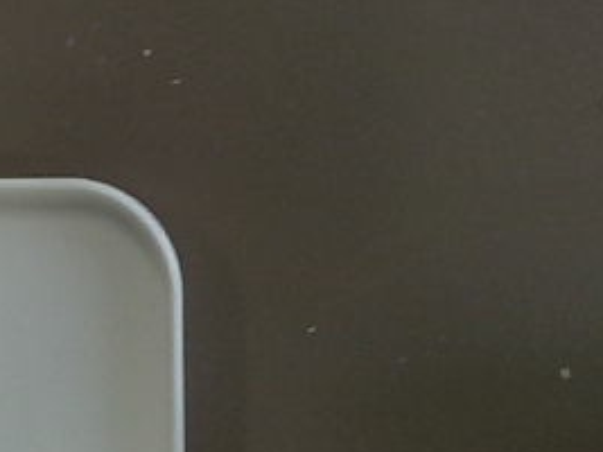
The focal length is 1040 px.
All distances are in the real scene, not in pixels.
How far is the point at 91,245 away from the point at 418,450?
0.377ft

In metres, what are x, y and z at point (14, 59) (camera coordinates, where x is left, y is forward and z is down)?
(0.090, 0.319, -0.052)

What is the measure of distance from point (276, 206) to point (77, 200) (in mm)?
61

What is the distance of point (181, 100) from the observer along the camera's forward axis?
31.7 centimetres

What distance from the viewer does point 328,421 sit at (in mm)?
326

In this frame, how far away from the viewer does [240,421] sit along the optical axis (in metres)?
0.33

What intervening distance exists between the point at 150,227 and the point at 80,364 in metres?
0.05

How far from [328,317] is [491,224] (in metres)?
0.06

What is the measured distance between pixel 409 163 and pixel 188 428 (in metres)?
0.11

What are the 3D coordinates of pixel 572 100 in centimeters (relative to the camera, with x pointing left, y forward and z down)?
(-7.6, 30.8, -3.6)

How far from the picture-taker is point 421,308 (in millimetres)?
319

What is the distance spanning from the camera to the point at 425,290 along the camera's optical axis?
12.54 inches

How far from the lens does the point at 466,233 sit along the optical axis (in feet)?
1.03

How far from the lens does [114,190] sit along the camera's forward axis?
312 millimetres

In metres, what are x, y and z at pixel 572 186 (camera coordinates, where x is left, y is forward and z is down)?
(-0.076, 0.311, -0.012)

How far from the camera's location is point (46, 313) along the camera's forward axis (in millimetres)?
328

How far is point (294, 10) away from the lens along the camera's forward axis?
12.21 inches

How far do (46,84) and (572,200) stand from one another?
0.16 meters
